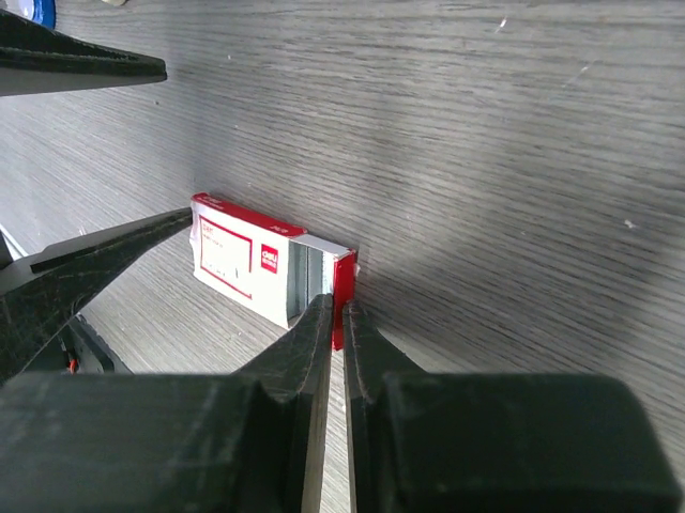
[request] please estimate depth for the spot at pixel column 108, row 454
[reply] 0.030 m
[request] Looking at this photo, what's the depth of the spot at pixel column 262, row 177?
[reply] 0.167 m
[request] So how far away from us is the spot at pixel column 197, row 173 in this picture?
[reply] 0.198 m
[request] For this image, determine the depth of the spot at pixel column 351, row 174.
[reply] 0.137 m
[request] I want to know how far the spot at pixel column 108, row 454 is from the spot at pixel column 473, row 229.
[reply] 0.101 m
